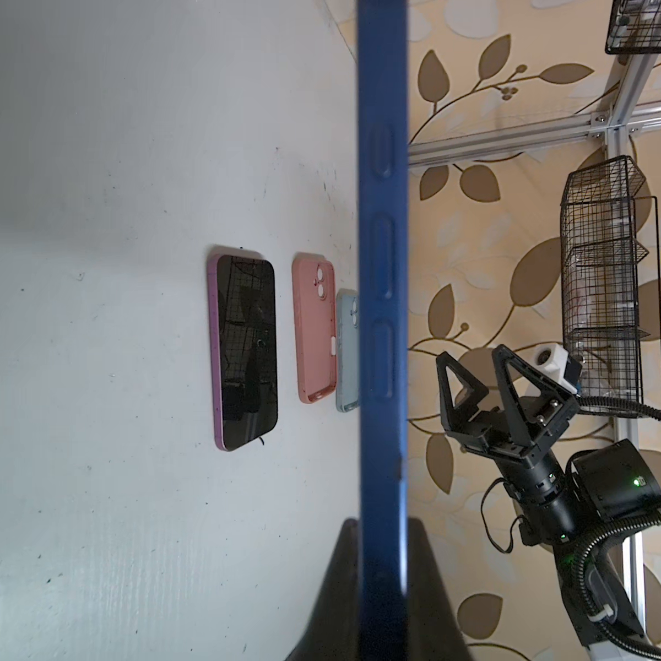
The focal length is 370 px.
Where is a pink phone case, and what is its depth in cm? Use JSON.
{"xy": [313, 271], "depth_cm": 42.5}
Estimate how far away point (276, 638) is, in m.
0.360
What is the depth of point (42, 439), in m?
0.183
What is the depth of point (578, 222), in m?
0.687
